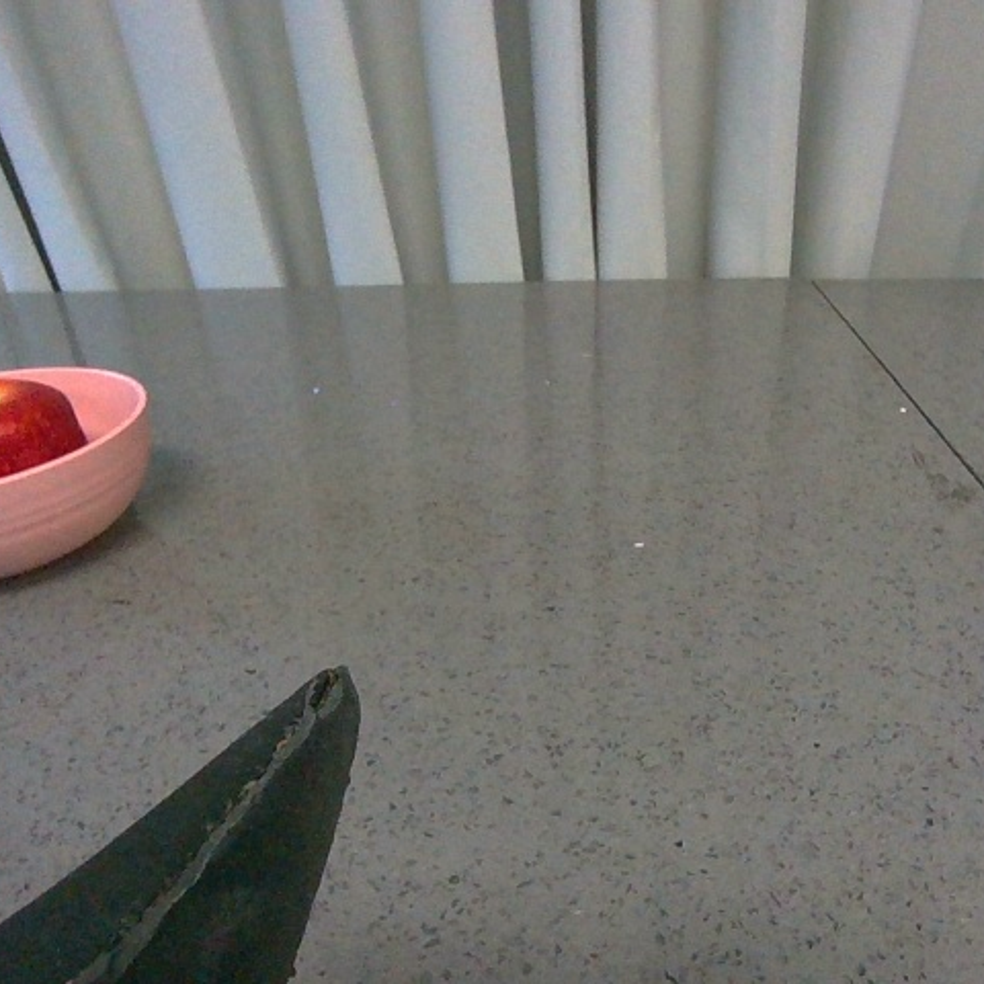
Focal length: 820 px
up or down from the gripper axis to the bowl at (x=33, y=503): down
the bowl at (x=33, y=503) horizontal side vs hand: left
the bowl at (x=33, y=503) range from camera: 12.2 inches
